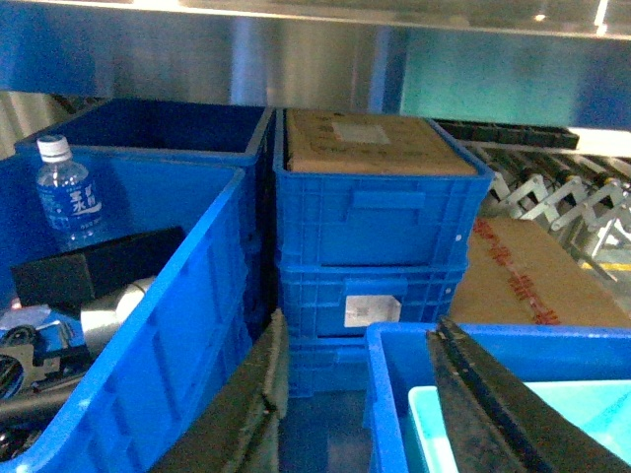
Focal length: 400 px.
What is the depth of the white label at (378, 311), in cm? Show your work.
Real size: about 9.4 cm
Endpoints: (345, 311), (399, 311)
Size in the image = 399 - 345 = 54 px
Distance from the camera = focal length * real size / size in the image = 400 * 9.4 / 54 = 69.6 cm
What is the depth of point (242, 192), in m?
0.54
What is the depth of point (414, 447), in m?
0.46
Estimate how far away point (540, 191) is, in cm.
110.0
